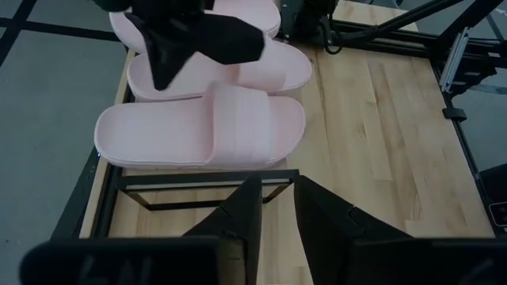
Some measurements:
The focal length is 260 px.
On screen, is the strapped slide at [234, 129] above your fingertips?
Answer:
yes
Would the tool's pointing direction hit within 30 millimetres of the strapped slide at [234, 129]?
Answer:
no
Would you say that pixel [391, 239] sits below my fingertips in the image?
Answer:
yes
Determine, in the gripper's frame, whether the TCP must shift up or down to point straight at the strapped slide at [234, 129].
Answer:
down
